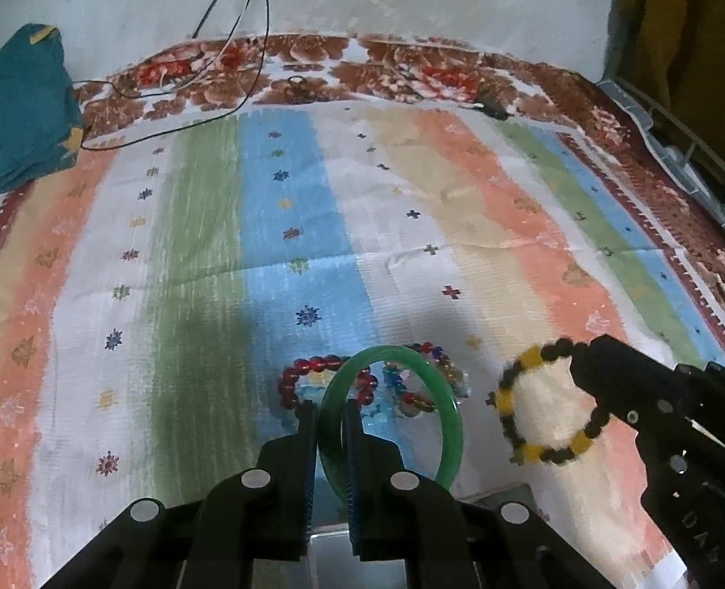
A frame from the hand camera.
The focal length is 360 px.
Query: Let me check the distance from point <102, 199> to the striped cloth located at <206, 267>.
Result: 23.6 centimetres
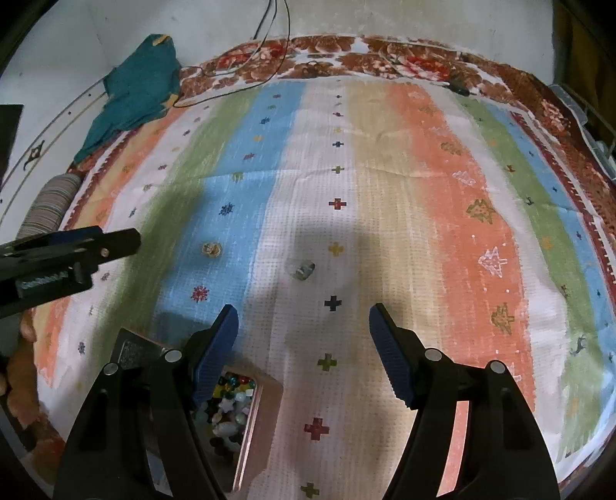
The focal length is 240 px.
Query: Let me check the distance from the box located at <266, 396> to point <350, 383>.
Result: 7.2 centimetres
